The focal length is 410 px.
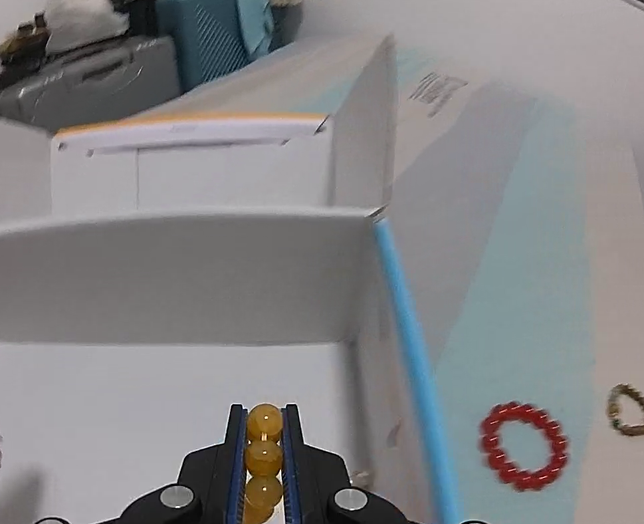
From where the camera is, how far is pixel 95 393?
0.258 metres

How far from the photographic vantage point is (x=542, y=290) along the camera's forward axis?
1.300 feet

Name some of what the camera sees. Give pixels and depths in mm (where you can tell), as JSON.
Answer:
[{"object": "grey case", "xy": [98, 78], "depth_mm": 714}, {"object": "teal suitcase", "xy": [209, 40], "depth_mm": 938}, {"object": "red bracelet", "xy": [522, 445]}, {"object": "yellow bead bracelet", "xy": [263, 460]}, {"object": "open white box", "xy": [150, 283], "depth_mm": 257}]

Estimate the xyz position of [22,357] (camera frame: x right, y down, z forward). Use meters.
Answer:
(-0.252, 0.074, 0.273)

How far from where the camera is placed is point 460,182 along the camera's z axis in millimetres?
580

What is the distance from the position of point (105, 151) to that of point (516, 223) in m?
0.521

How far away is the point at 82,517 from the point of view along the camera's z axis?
0.187 m

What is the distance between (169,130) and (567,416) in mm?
486

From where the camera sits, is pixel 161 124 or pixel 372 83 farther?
pixel 161 124

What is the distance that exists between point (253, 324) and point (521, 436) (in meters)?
0.218

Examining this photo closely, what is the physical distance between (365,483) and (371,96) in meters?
0.258

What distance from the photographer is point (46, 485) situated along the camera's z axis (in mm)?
197

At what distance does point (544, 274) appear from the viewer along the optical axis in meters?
0.422

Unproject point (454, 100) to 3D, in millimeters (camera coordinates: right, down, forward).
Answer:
(316, -384, 878)

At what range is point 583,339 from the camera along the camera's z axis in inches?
13.55

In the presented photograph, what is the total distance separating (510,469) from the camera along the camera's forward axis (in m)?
0.237

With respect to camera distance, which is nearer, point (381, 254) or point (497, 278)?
point (381, 254)

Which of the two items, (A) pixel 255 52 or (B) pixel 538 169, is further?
(A) pixel 255 52
